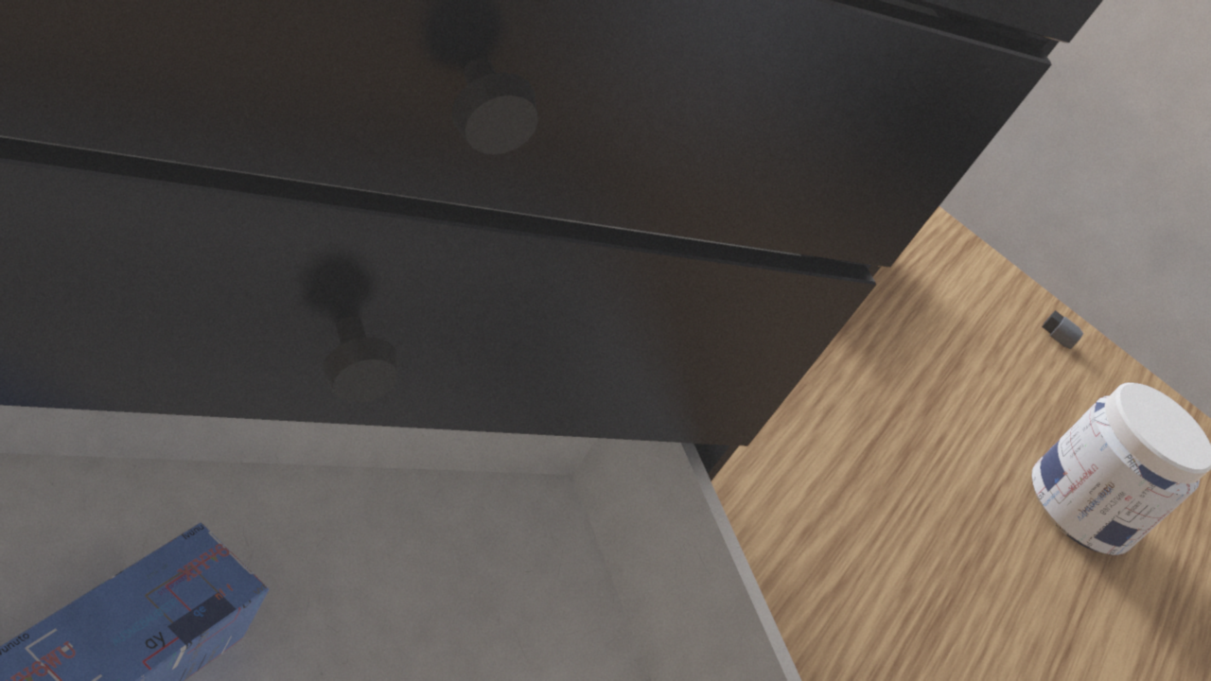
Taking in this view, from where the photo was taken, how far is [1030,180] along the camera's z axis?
4.929ft

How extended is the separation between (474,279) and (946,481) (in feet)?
1.781

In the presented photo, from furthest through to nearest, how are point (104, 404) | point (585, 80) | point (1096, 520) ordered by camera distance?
1. point (1096, 520)
2. point (104, 404)
3. point (585, 80)

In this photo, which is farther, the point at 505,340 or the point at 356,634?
the point at 356,634

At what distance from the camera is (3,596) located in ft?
2.001

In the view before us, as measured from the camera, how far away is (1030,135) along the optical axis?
1485mm

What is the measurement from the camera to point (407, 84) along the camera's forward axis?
475mm

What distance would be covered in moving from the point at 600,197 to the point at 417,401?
12.2 cm

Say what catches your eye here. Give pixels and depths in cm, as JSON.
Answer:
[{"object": "plug", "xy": [1062, 330], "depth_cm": 121.1}]

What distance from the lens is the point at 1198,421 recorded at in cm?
123.9

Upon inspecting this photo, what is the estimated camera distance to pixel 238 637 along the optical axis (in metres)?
0.642

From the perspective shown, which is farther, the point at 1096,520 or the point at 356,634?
the point at 1096,520

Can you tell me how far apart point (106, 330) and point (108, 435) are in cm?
17.4

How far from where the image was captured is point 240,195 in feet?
1.600

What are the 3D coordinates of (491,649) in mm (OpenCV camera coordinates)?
(-55, 149, 709)

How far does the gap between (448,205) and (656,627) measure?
11.63 inches

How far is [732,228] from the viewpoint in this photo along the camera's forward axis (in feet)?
1.910

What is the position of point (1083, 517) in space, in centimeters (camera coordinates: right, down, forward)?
(32.8, 12.2, 100.7)
